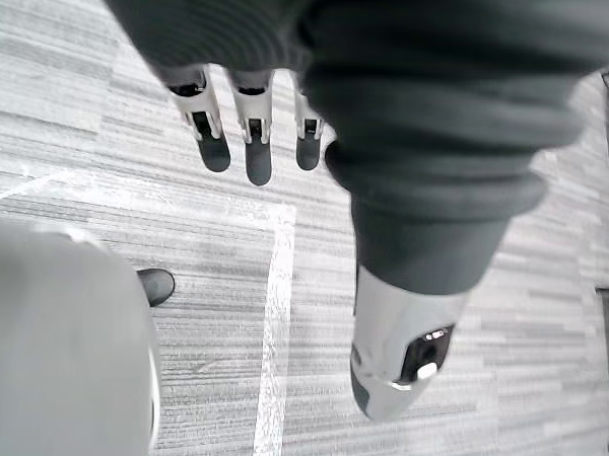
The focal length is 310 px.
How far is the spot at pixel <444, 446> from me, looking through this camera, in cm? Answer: Somewhere near 72.2cm.
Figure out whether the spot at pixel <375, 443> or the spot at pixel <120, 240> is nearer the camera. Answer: The spot at pixel <120, 240>, it seems.
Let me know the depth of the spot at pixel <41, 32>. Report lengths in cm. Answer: Looks like 53.0cm.
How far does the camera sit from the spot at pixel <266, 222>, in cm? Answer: The camera is 62.7cm from the spot at pixel <266, 222>.
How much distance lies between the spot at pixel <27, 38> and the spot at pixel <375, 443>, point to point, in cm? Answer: Approximately 100.5cm.
